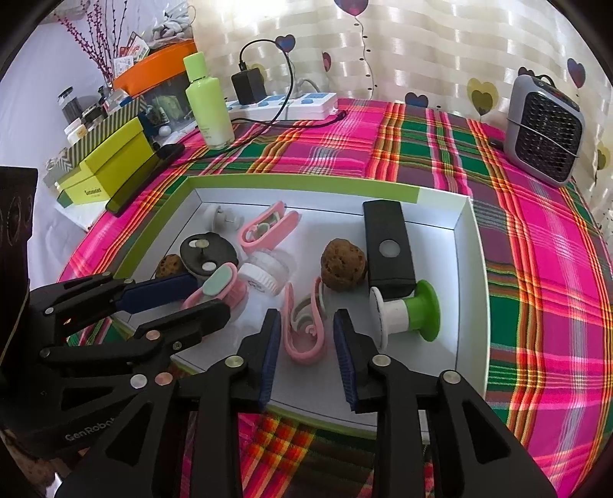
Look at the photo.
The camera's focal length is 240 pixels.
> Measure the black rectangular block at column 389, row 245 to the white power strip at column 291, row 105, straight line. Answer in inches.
11.6 in
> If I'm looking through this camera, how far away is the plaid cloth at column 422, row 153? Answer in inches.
8.9 in
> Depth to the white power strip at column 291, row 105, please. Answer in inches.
12.1 in
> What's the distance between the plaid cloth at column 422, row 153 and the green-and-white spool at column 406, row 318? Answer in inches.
8.2 in
